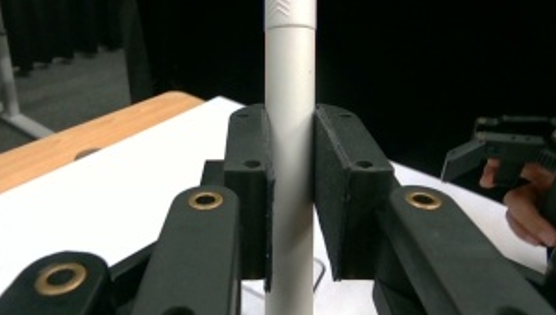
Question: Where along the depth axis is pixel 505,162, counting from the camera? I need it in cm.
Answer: Around 31.9cm.

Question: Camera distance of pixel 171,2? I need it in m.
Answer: I'd say 1.339m.

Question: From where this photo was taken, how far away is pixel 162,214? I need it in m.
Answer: Somewhere near 0.409m.

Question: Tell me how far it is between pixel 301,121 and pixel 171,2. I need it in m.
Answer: Looks like 1.393m.

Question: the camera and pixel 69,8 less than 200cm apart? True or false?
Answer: False.

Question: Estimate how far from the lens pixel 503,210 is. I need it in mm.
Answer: Maybe 519mm.

